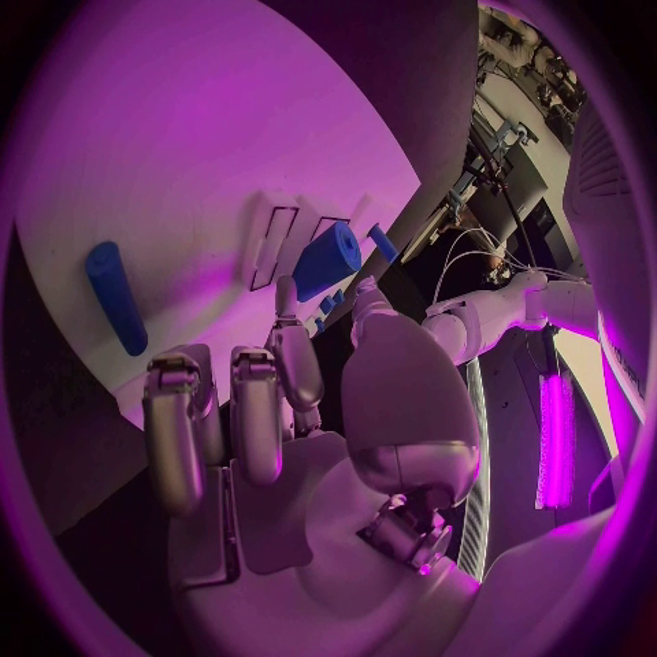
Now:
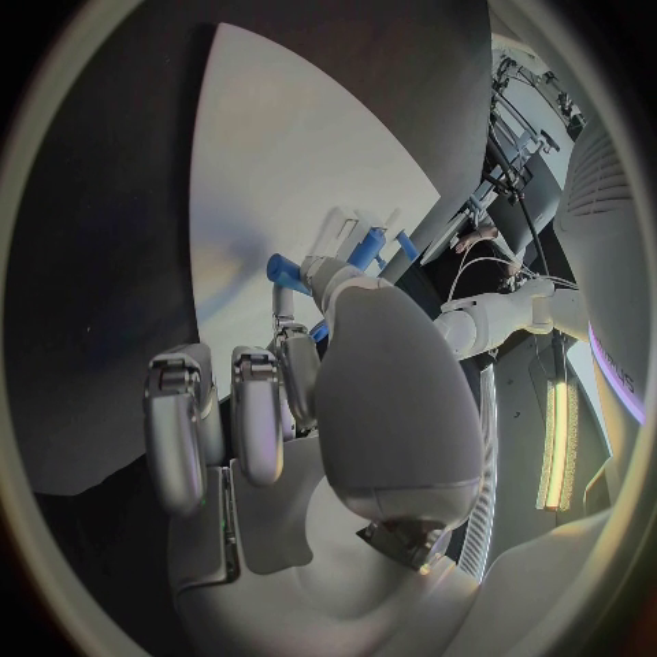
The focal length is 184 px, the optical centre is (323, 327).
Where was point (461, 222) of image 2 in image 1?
[441, 217]
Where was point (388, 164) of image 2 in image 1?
[343, 124]
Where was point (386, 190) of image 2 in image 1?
[347, 167]
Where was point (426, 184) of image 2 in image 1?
[406, 167]
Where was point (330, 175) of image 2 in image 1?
[234, 140]
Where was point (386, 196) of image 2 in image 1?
[348, 176]
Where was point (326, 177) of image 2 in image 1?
[226, 143]
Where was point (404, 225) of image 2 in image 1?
[377, 217]
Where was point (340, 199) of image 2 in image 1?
[265, 179]
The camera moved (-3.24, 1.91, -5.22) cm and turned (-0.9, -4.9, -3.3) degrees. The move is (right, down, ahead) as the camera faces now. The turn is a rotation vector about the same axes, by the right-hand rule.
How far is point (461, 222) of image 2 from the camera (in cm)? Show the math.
In image 1: (441, 217)
Lens distortion: too large to triangulate
Depth ~ 119.1 cm
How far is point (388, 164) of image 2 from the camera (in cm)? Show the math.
In image 1: (343, 124)
Lens distortion: too large to triangulate
Depth ~ 13.1 cm
